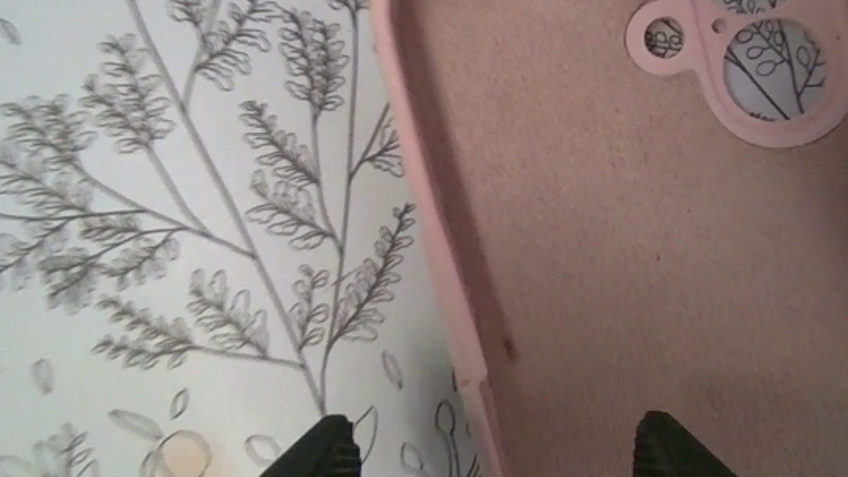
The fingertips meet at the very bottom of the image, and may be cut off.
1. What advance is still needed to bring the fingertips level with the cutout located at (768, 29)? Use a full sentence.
The axial distance from the jaws to the cutout located at (768, 29) is 4.1 cm.
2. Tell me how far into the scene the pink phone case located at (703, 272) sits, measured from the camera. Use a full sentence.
The pink phone case located at (703, 272) has a depth from the camera of 11.2 cm.
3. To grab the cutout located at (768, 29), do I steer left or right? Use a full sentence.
Relative to the gripper, the cutout located at (768, 29) is on the right.
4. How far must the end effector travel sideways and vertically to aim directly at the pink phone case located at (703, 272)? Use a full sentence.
To point right at the pink phone case located at (703, 272), I need to shift 3.3 cm to the right and 1.5 cm up.
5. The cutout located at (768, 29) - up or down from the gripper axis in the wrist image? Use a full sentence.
In image space, the end effector points at the cutout located at (768, 29) after moving up.
